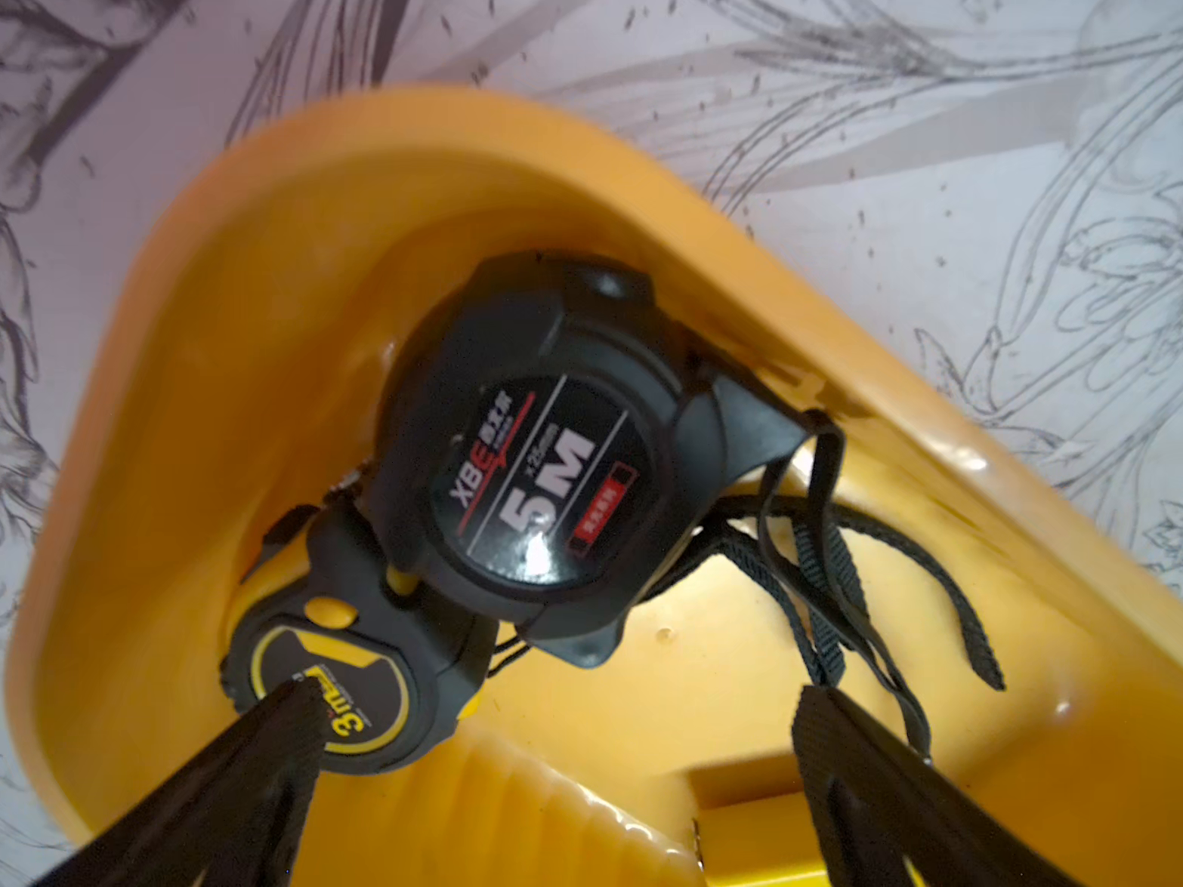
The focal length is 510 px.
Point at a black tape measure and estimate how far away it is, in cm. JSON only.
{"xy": [337, 620], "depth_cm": 11.2}
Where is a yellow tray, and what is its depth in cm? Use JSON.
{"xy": [1138, 756], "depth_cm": 12.6}
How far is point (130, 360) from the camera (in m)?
0.069
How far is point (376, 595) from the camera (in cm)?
10.9
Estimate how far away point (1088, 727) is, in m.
0.136
